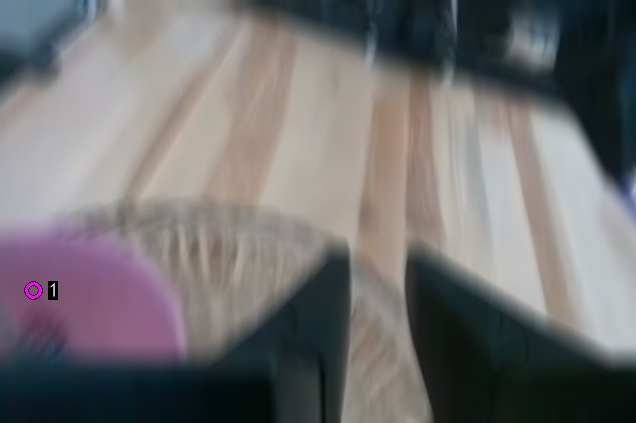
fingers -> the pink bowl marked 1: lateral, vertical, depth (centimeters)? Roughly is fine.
17 centimeters to the left, 8 centimeters down, 11 centimeters forward
